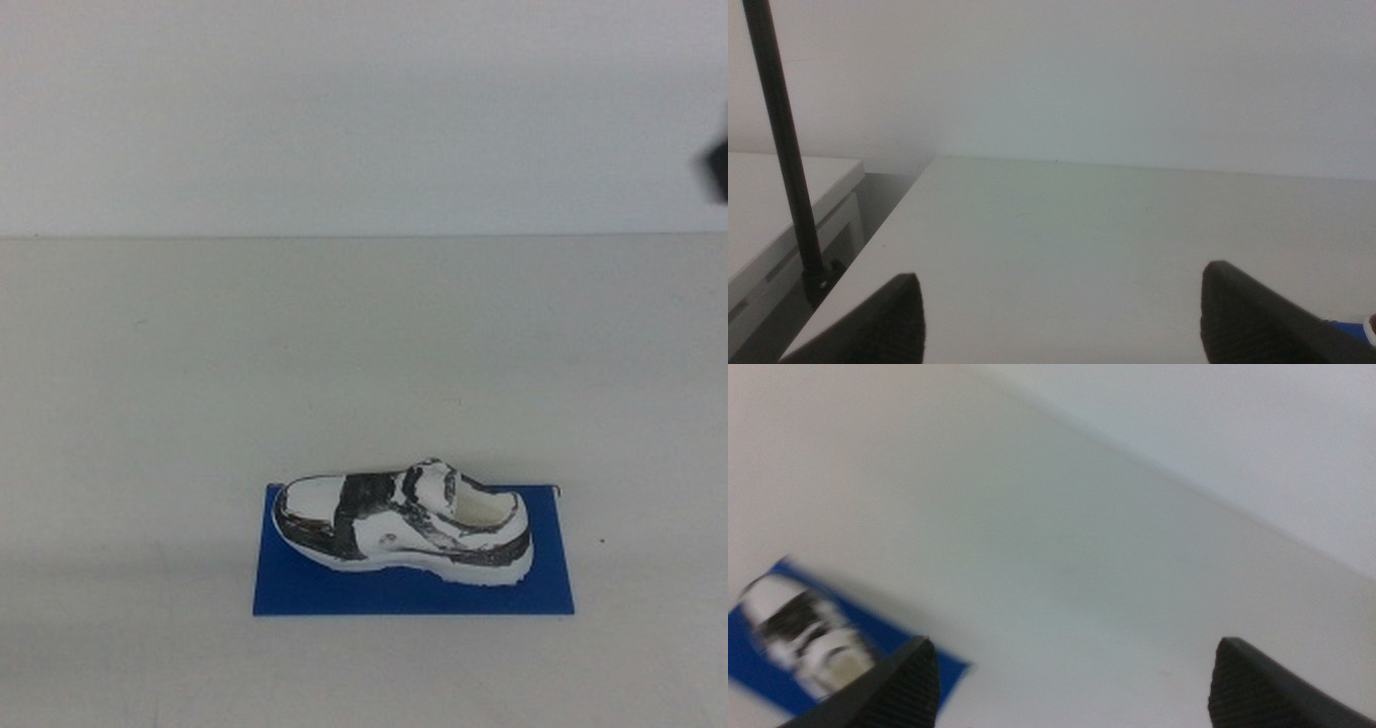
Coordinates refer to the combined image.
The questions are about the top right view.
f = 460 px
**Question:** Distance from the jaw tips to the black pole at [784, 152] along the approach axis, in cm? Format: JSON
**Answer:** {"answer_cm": 32.1}

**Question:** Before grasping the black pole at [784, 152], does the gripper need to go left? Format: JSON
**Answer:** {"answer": true}

